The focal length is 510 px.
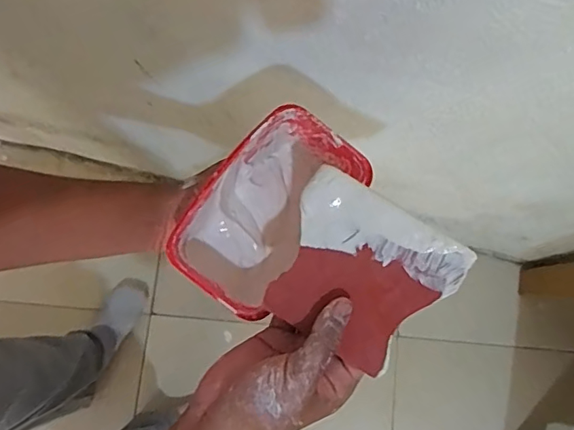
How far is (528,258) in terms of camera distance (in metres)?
1.14

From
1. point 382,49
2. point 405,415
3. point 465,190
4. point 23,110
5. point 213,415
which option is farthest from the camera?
point 405,415

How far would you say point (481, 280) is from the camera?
1235 millimetres

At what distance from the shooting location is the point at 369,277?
350 mm

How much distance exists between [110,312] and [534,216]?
981 mm

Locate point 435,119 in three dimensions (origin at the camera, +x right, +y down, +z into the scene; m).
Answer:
(0.177, -0.115, 0.601)

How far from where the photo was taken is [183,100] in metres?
0.76

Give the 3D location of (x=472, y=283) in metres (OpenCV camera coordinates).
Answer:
(0.462, 0.172, 1.243)

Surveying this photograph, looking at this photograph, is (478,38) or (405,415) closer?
(478,38)

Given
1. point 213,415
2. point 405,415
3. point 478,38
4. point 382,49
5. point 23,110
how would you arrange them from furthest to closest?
1. point 405,415
2. point 23,110
3. point 382,49
4. point 478,38
5. point 213,415

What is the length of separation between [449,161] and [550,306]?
2.160 ft

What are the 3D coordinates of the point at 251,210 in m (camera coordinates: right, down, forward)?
(-0.032, -0.004, 0.469)

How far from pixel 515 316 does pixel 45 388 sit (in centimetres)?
99.5

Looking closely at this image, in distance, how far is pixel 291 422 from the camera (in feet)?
1.05

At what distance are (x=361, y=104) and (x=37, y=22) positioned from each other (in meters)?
0.42

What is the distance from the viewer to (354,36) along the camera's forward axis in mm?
487

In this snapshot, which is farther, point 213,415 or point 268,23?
point 268,23

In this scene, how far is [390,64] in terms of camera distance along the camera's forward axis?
0.52 m

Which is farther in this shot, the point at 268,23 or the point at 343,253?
the point at 268,23

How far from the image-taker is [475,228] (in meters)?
1.02

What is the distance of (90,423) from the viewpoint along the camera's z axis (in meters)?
1.17

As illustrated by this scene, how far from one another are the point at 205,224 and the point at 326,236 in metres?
0.12

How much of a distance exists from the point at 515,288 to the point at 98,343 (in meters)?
0.96
